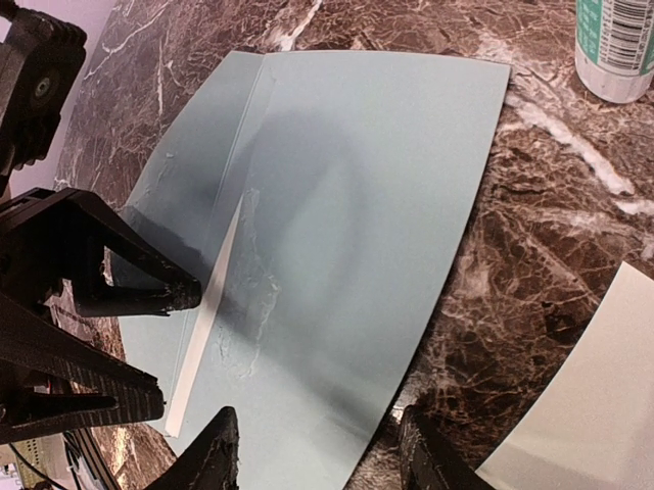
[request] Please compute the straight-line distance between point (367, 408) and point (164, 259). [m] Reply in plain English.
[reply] In the real scene, point (367, 408) and point (164, 259) are separated by 0.109 meters, point to point.
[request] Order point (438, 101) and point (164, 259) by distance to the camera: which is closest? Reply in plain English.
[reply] Between point (438, 101) and point (164, 259), the one more in the foreground is point (438, 101).
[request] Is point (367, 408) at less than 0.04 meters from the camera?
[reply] no
